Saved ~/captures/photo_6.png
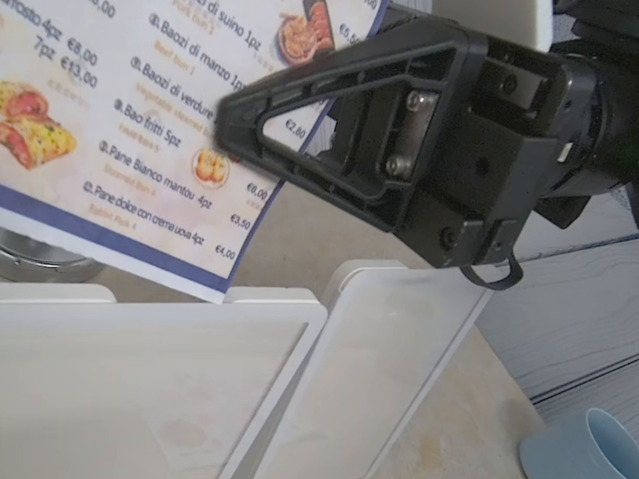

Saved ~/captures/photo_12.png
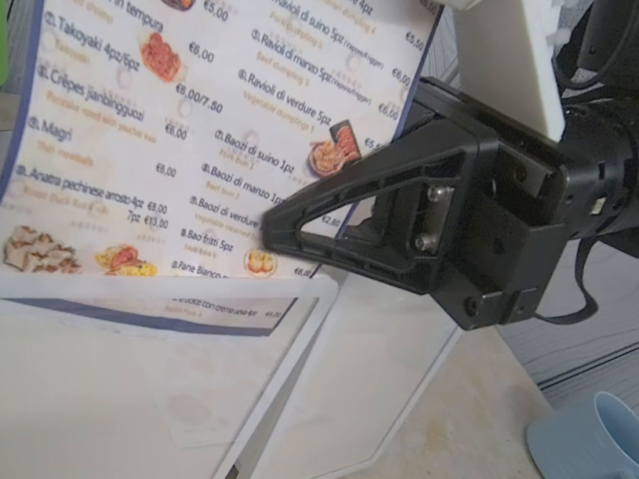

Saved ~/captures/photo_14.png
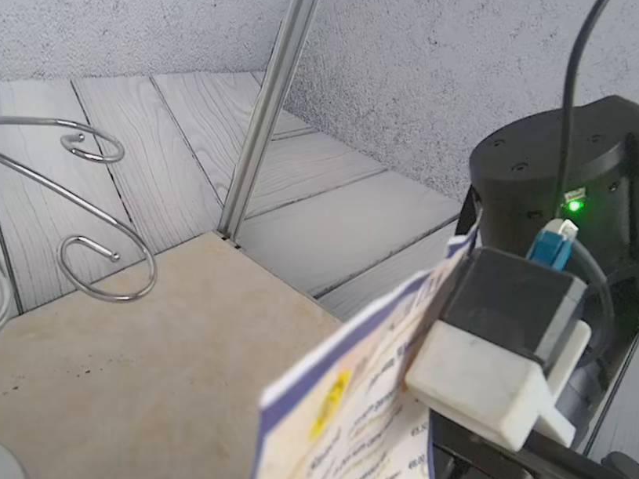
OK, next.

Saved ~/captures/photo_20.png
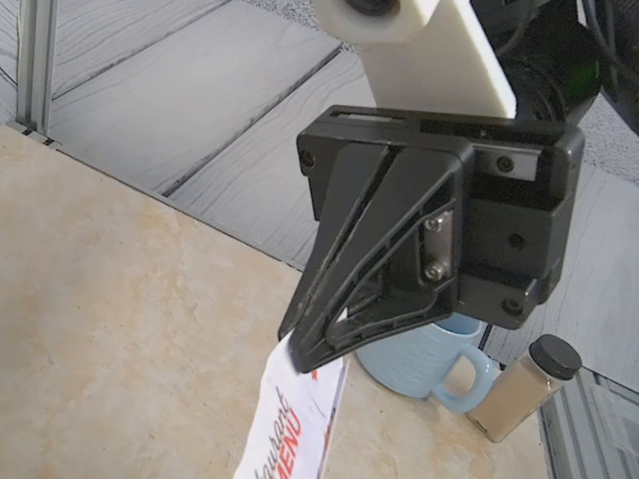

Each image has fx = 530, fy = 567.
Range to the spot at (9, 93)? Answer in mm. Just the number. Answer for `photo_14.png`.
453
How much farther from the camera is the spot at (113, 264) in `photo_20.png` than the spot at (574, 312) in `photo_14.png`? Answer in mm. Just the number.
347
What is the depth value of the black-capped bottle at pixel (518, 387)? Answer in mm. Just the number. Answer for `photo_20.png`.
526
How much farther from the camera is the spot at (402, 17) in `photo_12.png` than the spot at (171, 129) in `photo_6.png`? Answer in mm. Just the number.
46
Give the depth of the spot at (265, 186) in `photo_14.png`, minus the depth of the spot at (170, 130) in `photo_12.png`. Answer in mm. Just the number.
747
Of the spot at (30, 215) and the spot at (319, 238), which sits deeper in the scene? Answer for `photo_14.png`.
spot at (319, 238)
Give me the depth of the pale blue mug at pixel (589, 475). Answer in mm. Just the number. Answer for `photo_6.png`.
592
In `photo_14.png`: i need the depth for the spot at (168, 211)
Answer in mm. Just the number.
777
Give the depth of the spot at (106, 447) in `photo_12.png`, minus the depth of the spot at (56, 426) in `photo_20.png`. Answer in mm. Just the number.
-116
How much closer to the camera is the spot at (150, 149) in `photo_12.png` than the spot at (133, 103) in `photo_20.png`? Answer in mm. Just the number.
475
